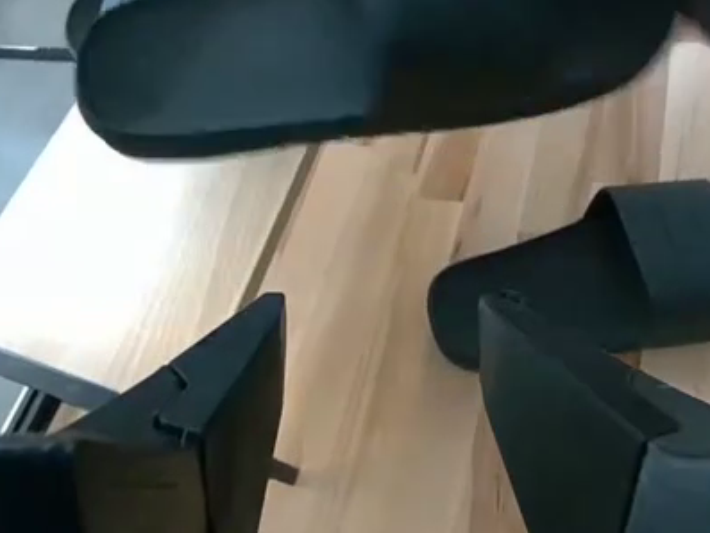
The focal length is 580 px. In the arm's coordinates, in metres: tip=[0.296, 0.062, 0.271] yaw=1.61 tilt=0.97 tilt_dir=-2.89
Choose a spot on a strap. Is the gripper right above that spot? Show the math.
Strap: pixel (698, 263)
Where the gripper would land: (505, 518)
Gap right in the image ≈ 0.131 m
Gap up in the image ≈ 0.119 m
Image right, in the arm's axes = (cos(yaw), sin(yaw)) = (cos(1.61), sin(1.61)) = (-0.039, 0.999)
Image up, in the arm's axes = (-sin(yaw), cos(yaw)) = (-0.999, -0.039)
Move = gap right × image right + gap up × image up = 0.131 × (-0.039, 0.999) + 0.119 × (-0.999, -0.039) = (-0.124, 0.126) m
New position = tip + move = (0.296, 0.062) + (-0.124, 0.126) = (0.172, 0.188) m
Distance to move = √((-0.124)² + 0.126²) = 0.177 m
Lined up (within 0.02 m)? 0.177 ≥ 0.02, so no
